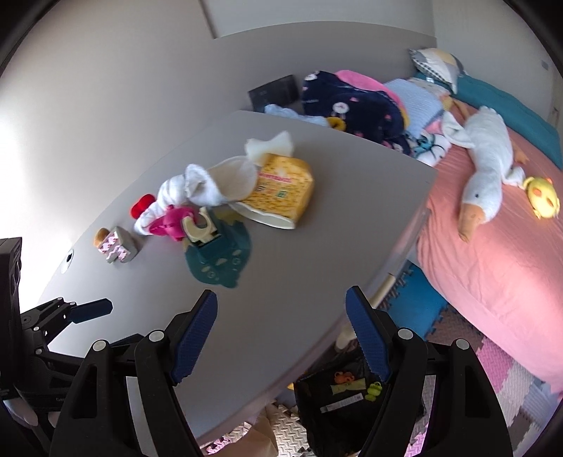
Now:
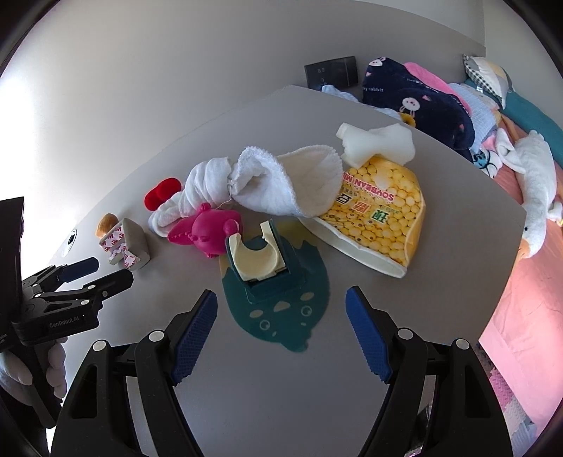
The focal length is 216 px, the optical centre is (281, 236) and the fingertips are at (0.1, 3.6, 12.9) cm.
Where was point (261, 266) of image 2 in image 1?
[203, 233]
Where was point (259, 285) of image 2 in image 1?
[205, 248]
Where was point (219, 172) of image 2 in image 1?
[178, 184]
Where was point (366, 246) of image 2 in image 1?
[267, 212]
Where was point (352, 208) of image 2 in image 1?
[264, 193]
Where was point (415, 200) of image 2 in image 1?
[305, 178]
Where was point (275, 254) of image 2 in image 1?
[209, 223]
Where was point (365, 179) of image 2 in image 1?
[271, 172]
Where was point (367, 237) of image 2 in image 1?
[270, 207]
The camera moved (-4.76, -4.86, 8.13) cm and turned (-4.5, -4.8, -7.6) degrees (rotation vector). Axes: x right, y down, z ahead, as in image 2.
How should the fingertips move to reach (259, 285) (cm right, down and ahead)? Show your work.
In image 1: (205, 248)
Lens distortion: small
With the camera's turn undone = (205, 248) rotated by (4.5, 4.8, 7.6) degrees = (225, 222)
Parallax in y = 222 - 285 = -63 px
Pixels from centre = 222 - 236 = -14 px
Depth = (focal length * move down - pixels from centre * move ahead) / parallax = (216 * (-4.86) - (-14) * 8.13) / (-63) = (-1049.76 - (-113.82)) / (-63) = -935.94 / (-63) = 14.9 cm
Right of the camera = (x - centre x) * depth / focal length = (259 - 281) * 14.9 / 216 = -1.5 cm
Down from the camera = (y - centre y) * depth / focal length = (285 - 236) * 14.9 / 216 = 3.4 cm
Offset = (right, down, depth) - fingertips = (-1.5, 3.4, 14.9) - (0.1, 3.6, 12.9) = (-1.6, -0.2, 2.0) cm
Between the fingers? no
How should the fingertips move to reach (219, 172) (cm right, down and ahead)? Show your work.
In image 1: (178, 184)
Lens distortion: too large to triangulate
Depth: about 16.9 cm
Right of the camera: about -5.2 cm
Down from the camera: about -5.3 cm
Offset = (right, down, depth) - fingertips = (-5.2, -5.3, 16.9) - (0.1, 3.6, 12.9) = (-5.3, -8.9, 4.0) cm
Between the fingers? no
